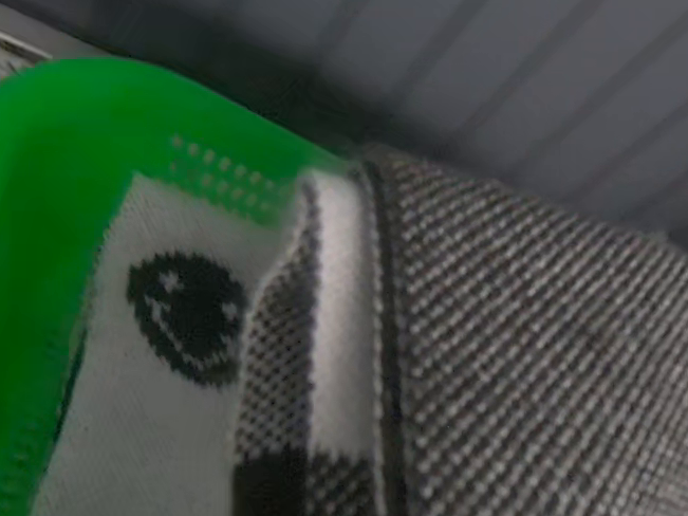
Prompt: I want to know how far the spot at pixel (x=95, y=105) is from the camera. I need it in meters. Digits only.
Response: 0.303

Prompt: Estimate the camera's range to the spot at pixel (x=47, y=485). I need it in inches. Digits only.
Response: 9.8

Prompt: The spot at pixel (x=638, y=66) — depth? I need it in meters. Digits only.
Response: 0.444

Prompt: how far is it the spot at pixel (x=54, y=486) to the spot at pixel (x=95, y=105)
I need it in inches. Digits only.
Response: 5.4

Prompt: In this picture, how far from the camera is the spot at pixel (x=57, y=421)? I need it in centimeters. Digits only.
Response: 26.4

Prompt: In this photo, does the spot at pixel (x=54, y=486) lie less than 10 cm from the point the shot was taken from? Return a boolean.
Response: false

